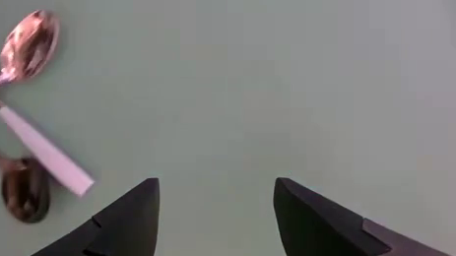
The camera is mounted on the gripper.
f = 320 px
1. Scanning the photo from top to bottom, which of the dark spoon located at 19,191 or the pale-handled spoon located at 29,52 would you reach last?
the dark spoon
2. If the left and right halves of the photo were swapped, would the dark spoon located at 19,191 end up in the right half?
yes
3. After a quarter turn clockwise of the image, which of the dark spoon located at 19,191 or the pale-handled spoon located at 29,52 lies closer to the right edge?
the pale-handled spoon
